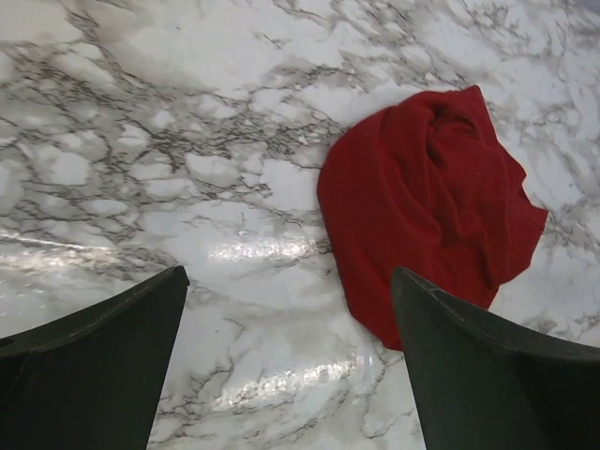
the red cloth at pixel x=422, y=194 left-right offset (mm; use signs: + is right)	99
TCP to the red cloth at pixel x=422, y=194 along tool axis (mm)	121
